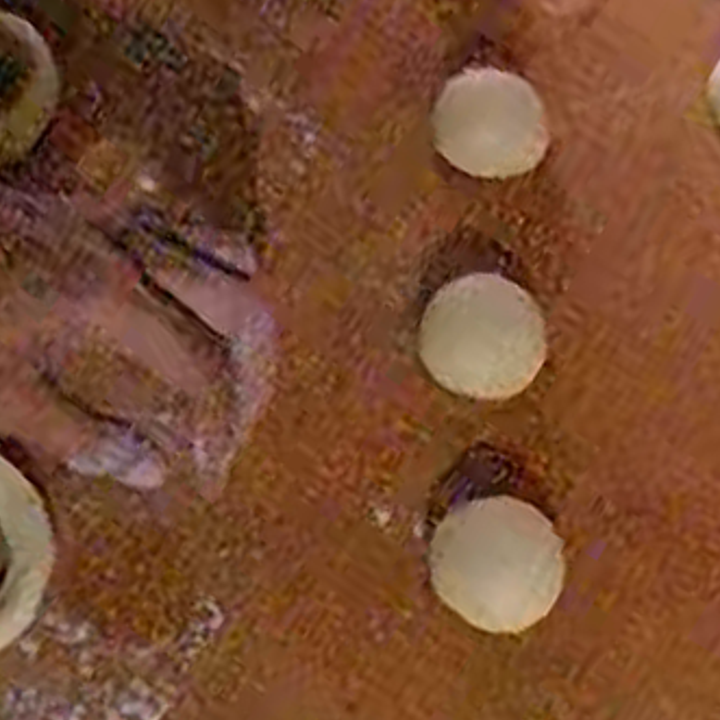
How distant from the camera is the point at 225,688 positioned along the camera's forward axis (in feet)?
1.667

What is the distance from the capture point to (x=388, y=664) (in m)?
0.523

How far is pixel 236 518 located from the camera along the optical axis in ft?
1.754

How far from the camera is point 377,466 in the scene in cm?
55.1

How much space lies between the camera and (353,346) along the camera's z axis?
57.5cm

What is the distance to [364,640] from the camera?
0.524 meters

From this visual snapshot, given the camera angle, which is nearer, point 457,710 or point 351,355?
point 457,710

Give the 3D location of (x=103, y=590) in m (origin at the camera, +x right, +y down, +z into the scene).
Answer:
(-0.093, 0.084, 0.515)

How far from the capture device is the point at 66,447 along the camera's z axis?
0.532 metres

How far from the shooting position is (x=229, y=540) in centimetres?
53.2

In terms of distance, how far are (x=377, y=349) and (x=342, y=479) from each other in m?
0.057

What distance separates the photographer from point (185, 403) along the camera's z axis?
54.6cm

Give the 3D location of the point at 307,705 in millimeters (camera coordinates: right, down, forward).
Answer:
(-19, 124, 510)

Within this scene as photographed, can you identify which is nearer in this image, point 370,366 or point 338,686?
point 338,686

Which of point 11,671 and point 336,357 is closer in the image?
point 11,671

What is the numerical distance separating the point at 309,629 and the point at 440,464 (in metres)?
0.083

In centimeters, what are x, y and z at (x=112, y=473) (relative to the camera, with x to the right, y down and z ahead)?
(-9.3, 4.2, 53.1)

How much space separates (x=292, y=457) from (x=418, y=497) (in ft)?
0.165

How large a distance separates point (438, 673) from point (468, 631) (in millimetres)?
19

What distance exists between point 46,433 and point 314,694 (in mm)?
139

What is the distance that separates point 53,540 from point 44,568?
0.011 meters
